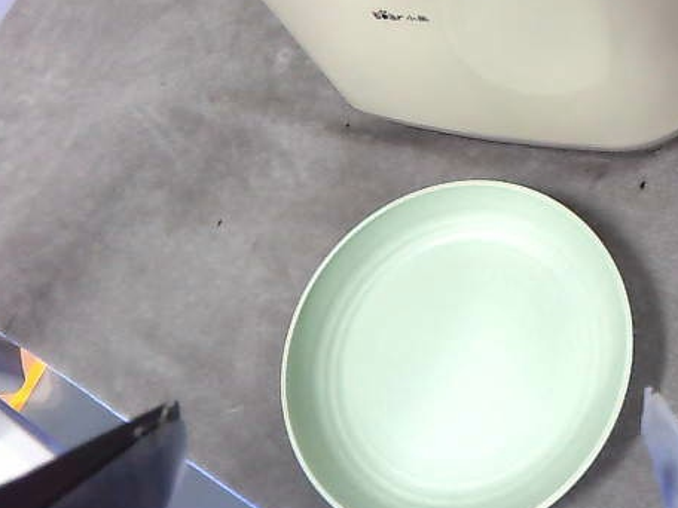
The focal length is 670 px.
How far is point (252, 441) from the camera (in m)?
0.417
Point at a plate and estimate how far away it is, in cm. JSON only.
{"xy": [458, 364], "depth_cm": 37.5}
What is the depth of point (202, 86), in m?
0.575
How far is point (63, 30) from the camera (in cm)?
71.5
